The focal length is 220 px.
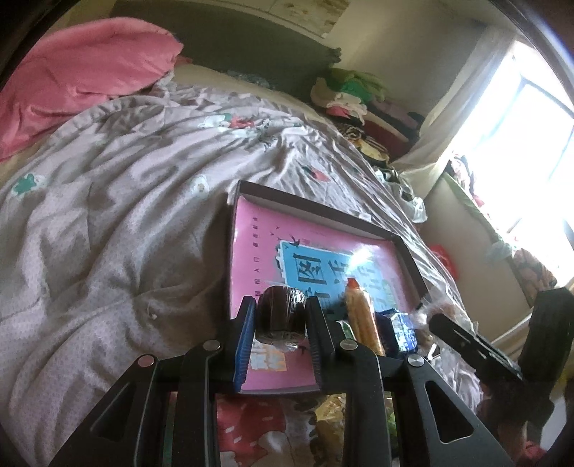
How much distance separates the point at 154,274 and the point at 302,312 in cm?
12.5

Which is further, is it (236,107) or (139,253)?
(236,107)

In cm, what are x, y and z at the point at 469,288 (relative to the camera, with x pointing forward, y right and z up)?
(113.8, 132.3, -29.9)

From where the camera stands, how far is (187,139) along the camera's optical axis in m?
0.294

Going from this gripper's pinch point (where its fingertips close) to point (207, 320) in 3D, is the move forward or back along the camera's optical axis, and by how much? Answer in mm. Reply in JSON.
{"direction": "forward", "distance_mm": 23}

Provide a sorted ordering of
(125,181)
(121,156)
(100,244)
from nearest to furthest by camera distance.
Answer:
(100,244) → (125,181) → (121,156)

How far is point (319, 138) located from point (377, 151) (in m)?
1.065

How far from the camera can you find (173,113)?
0.325 meters

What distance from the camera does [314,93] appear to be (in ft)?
5.049

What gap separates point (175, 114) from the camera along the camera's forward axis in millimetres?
330

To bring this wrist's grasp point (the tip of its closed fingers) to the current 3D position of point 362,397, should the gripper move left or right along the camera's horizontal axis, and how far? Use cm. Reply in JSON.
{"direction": "right", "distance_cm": 2.4}

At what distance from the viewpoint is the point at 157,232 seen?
0.174 metres

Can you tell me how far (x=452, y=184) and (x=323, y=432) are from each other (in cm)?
195.8

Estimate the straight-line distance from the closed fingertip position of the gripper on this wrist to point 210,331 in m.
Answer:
0.063

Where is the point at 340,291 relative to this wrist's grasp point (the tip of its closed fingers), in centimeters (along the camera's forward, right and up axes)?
(11.8, 6.7, -1.8)

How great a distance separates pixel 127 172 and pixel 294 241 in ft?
0.707

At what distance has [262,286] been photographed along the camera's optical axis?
0.678 ft

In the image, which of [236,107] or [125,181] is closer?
[125,181]

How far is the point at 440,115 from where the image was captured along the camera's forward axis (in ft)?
4.007

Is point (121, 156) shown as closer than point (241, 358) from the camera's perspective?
No

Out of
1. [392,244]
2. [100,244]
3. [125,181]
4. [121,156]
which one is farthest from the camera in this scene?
[392,244]

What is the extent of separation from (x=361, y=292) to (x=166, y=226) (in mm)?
200

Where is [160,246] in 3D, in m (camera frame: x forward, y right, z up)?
(0.172, -0.106, 0.000)

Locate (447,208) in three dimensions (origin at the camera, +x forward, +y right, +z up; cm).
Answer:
(139.7, 131.4, 29.6)

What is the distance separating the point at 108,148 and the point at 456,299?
69.3 cm

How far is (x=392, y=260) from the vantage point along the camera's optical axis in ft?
1.131

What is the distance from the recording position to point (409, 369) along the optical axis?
6.0 centimetres
